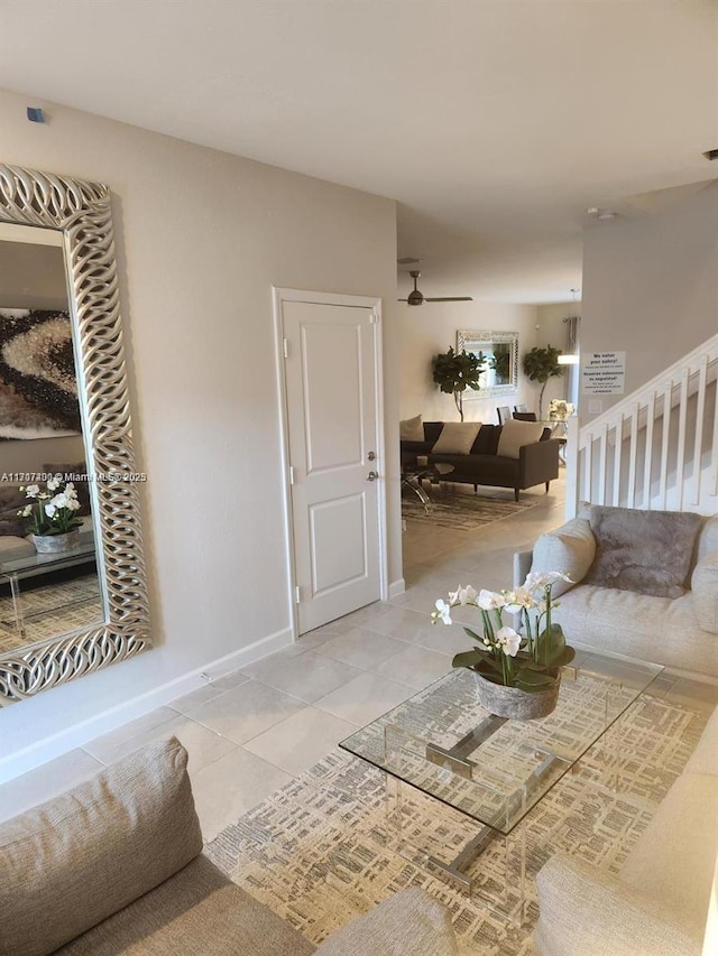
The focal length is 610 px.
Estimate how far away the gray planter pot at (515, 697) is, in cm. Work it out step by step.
Opposite edges: (475, 692), (558, 695)
Real size ≈ 26.9 cm
Apparent size = sqrt((558 - 475)^2 + (695 - 692)^2) = 83 px
Distance from the camera = focal length * real size / apparent size = 610 * 26.9 / 83 = 197.7 cm
